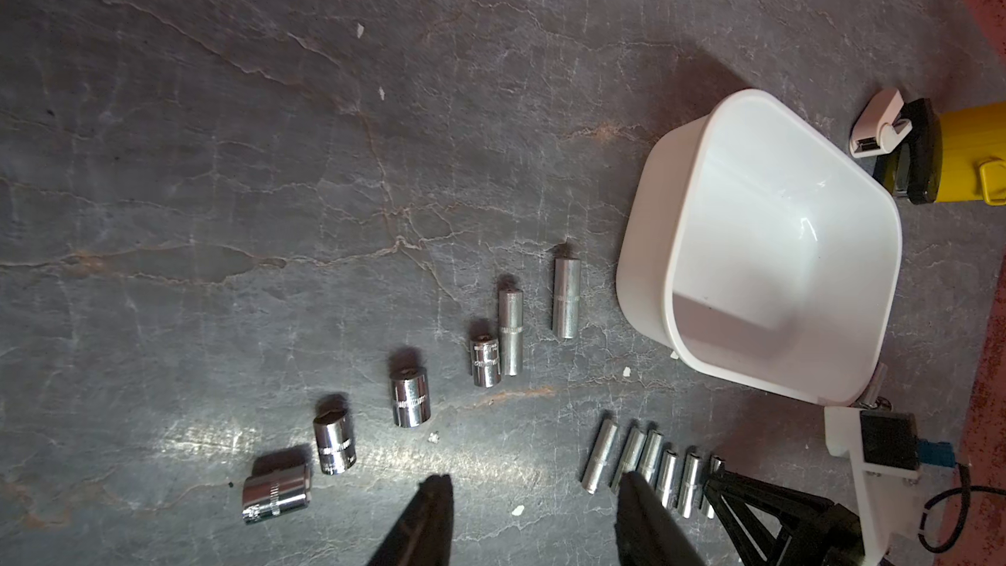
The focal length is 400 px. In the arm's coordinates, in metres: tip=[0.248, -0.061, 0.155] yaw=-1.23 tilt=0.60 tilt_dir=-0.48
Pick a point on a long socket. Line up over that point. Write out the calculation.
Long socket: at (605, 439)
Where the gripper would land: (420, 345)
Offset right in the picture ≈ 0.126 m
Offset up in the picture ≈ -0.076 m
Picture right, in the arm's axes = (cos(yaw), sin(yaw)) = (cos(-1.23), sin(-1.23)) = (0.334, -0.942)
Picture up, in the arm's axes = (-sin(yaw), cos(yaw)) = (0.942, 0.334)
Move = offset right × picture right + offset up × picture up = 0.126 × (0.334, -0.942) + (-0.076) × (0.942, 0.334) = (-0.030, -0.144) m
Target = tip + move = (0.248, -0.061) + (-0.030, -0.144) = (0.218, -0.205) m
Distance to move = √((-0.030)² + (-0.144)²) = 0.147 m
Lined up to begin with (within 0.02 m)? 0.147 ≥ 0.02, so no
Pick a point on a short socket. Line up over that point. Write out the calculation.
Short socket: at (406, 380)
Where the gripper would land: (420, 345)
Offset right in the picture ≈ -0.010 m
Offset up in the picture ≈ -0.013 m
Picture right, in the arm's axes = (cos(yaw), sin(yaw)) = (cos(-1.23), sin(-1.23)) = (0.334, -0.942)
Picture up, in the arm's axes = (-sin(yaw), cos(yaw)) = (0.942, 0.334)
Move = offset right × picture right + offset up × picture up = -0.010 × (0.334, -0.942) + (-0.013) × (0.942, 0.334) = (-0.016, 0.005) m
Target = tip + move = (0.248, -0.061) + (-0.016, 0.005) = (0.232, -0.056) m
Distance to move = √((-0.016)² + 0.005²) = 0.017 m
Lined up to begin with (within 0.02 m)? 0.017 < 0.02, so yes
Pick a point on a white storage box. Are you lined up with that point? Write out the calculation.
White storage box: at (762, 250)
Where the gripper would land: (420, 345)
Offset right in the picture ≈ 0.292 m
Offset up in the picture ≈ 0.045 m
Picture right, in the arm's axes = (cos(yaw), sin(yaw)) = (cos(-1.23), sin(-1.23)) = (0.334, -0.942)
Picture up, in the arm's axes = (-sin(yaw), cos(yaw)) = (0.942, 0.334)
Move = offset right × picture right + offset up × picture up = 0.292 × (0.334, -0.942) + 0.045 × (0.942, 0.334) = (0.140, -0.260) m
Target = tip + move = (0.248, -0.061) + (0.140, -0.260) = (0.388, -0.321) m
Distance to move = √(0.140² + (-0.260)²) = 0.295 m
Lined up (within 0.02 m)? 0.295 ≥ 0.02, so no
